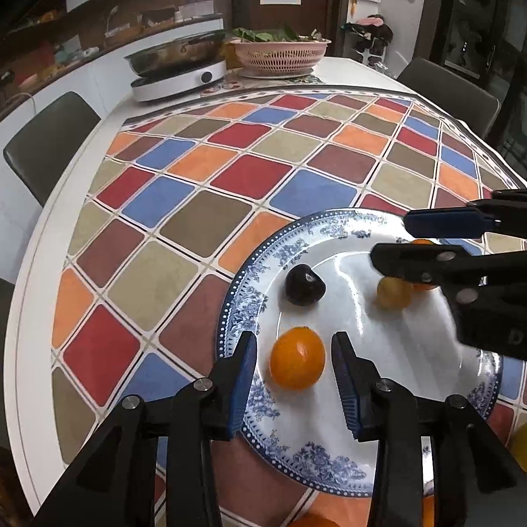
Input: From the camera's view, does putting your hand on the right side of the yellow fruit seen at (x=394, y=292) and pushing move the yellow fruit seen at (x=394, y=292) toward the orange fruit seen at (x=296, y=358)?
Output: yes
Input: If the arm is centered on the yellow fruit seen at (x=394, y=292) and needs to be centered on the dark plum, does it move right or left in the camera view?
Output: left
